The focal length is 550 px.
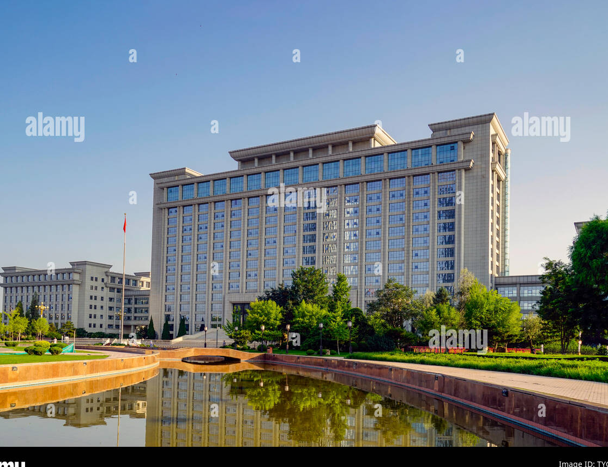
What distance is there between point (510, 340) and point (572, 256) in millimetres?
16937

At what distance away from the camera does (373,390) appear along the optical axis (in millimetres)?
33763

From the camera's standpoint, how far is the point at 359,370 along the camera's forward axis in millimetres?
43694

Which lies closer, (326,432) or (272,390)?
(326,432)

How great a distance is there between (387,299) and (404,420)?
156ft

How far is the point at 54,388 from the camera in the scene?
99.6ft

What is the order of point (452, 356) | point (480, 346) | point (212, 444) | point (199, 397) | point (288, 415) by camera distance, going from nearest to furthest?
point (212, 444)
point (288, 415)
point (199, 397)
point (452, 356)
point (480, 346)

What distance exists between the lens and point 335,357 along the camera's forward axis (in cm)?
5295

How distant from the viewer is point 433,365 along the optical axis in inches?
1608

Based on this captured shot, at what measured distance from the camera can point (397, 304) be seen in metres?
67.8

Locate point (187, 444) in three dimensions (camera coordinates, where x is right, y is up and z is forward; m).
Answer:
(-3.48, -6.31, 16.53)

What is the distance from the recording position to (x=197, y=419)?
21676 millimetres

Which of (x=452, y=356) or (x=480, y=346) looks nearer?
(x=452, y=356)

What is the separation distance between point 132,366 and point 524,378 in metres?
30.7

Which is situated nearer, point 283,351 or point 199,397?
point 199,397

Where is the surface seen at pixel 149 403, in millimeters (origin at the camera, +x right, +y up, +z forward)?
(-7316, -8049, 25996)

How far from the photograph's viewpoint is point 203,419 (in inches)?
850

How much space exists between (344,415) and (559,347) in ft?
185

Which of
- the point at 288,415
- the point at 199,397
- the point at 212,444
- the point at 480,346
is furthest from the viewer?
the point at 480,346

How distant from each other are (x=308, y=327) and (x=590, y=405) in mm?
48342

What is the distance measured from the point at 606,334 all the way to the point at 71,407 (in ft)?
159

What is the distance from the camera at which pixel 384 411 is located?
2431 centimetres
